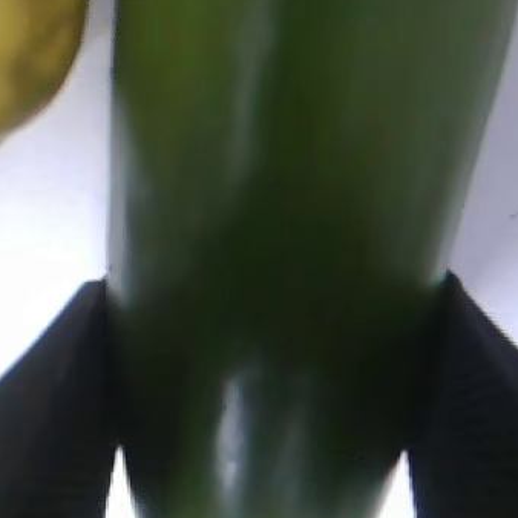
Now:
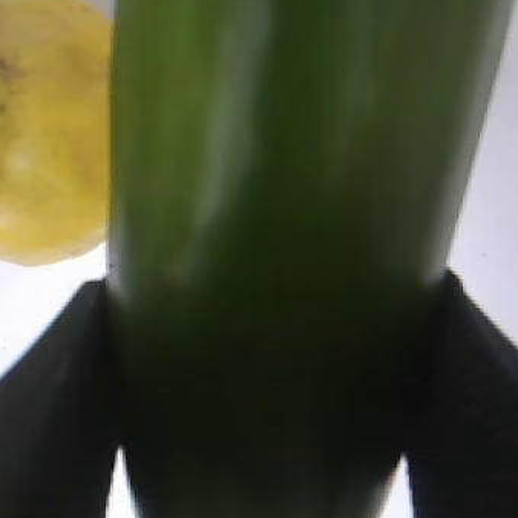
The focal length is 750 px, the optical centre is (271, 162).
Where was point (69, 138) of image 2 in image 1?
out of view
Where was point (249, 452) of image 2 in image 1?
moved
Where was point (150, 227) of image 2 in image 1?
moved
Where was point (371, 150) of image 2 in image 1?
moved
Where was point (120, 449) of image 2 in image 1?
on the gripper
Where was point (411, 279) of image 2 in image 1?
on the gripper
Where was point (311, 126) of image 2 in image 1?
moved
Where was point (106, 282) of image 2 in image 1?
on the gripper
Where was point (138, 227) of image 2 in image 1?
moved
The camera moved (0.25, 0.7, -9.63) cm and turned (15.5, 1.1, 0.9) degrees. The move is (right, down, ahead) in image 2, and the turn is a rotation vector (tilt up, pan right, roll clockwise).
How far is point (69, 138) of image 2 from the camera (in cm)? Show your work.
In image 1: out of view, so can't triangulate
Depth by eye ≈ 15.8 cm
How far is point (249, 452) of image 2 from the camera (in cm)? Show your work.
In image 1: it moved, so can't triangulate
Depth by eye ≈ 9.4 cm
